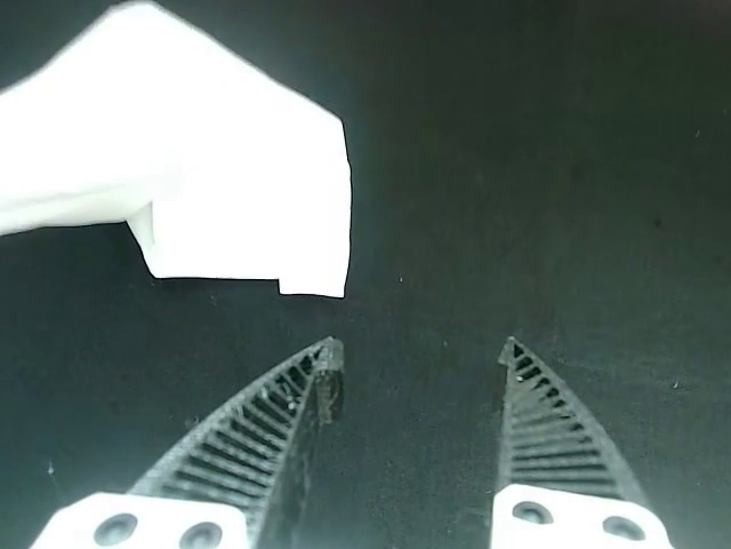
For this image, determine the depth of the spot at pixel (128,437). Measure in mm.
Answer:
Its depth is about 250 mm.
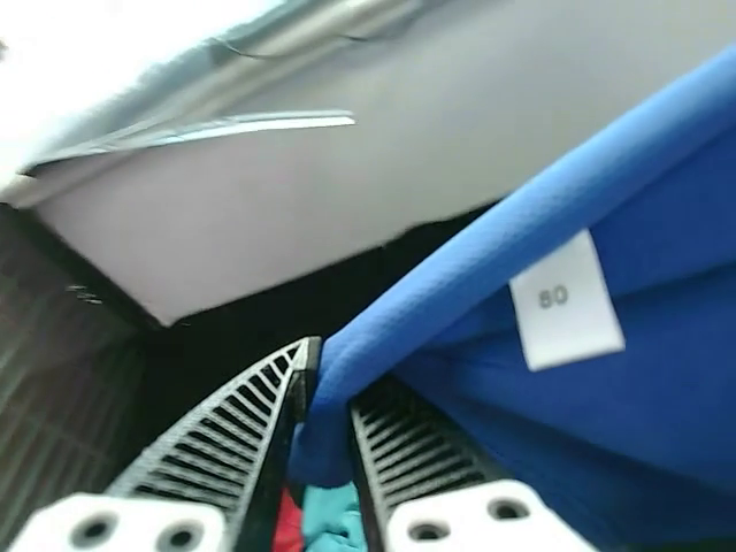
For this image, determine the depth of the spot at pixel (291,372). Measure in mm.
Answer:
Its depth is about 117 mm.
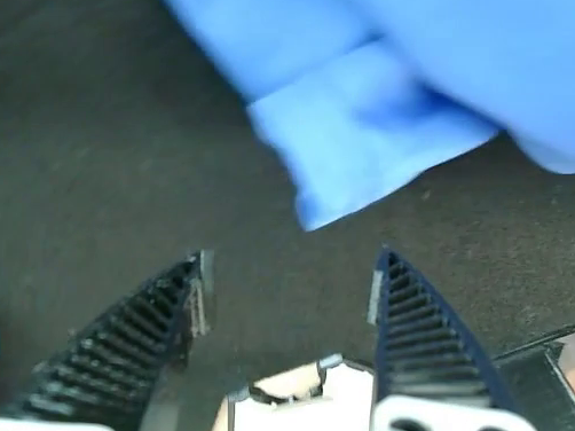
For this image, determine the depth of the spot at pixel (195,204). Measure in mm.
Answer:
Its depth is about 229 mm.
